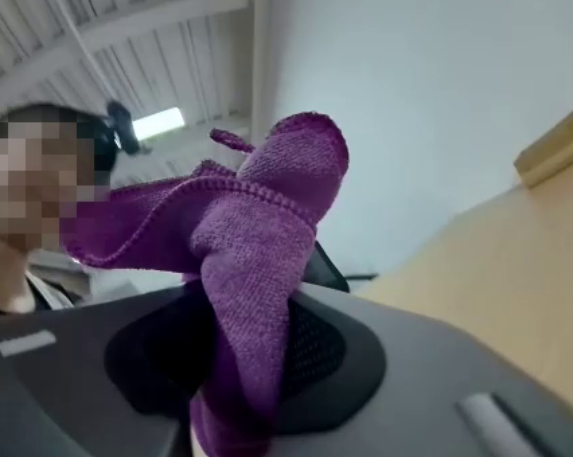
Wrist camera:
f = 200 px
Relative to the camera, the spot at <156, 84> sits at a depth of 154.6 cm.
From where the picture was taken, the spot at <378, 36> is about 61.8 cm away.
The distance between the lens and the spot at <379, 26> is 57.6 cm.
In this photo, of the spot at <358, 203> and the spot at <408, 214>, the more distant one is the spot at <358, 203>.
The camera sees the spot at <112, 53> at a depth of 96.9 cm.
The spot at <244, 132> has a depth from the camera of 279.9 cm.
